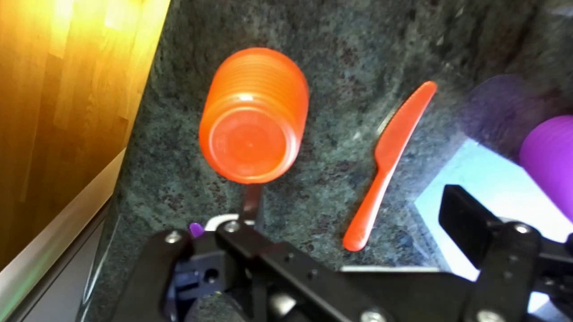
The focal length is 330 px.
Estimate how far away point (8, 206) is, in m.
1.49
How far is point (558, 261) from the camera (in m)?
0.11
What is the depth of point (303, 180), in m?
0.29
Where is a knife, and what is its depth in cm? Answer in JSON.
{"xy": [386, 156], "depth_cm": 27.9}
